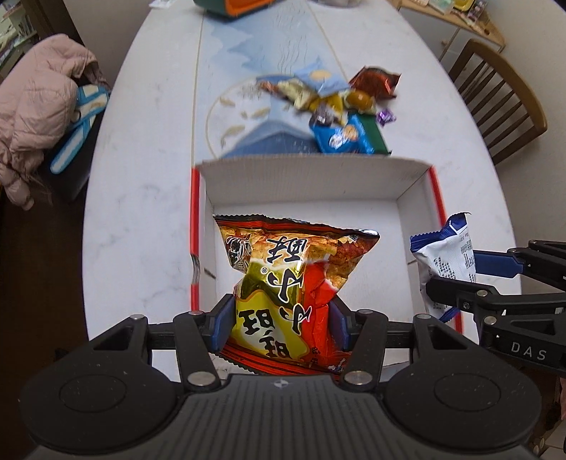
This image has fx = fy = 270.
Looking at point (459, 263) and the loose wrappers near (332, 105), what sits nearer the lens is point (459, 263).
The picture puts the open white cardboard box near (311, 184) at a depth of 33 cm.
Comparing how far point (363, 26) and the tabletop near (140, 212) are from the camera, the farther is point (363, 26).
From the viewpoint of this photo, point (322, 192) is 35 cm away.
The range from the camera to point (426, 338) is 8 cm.
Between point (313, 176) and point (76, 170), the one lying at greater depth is point (76, 170).
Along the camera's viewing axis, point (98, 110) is 74 cm out.
